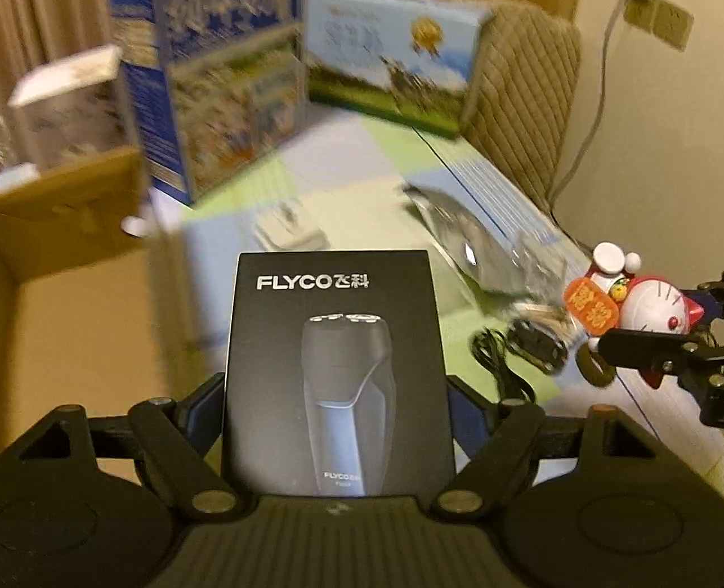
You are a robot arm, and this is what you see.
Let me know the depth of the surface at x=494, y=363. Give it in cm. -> 36 cm.
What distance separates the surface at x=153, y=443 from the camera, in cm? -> 7 cm.
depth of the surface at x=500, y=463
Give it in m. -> 0.07 m.
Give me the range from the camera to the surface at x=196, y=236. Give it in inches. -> 18 in.
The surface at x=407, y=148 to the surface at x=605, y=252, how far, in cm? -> 46 cm.
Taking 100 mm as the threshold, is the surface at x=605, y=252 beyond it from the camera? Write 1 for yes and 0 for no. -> 1
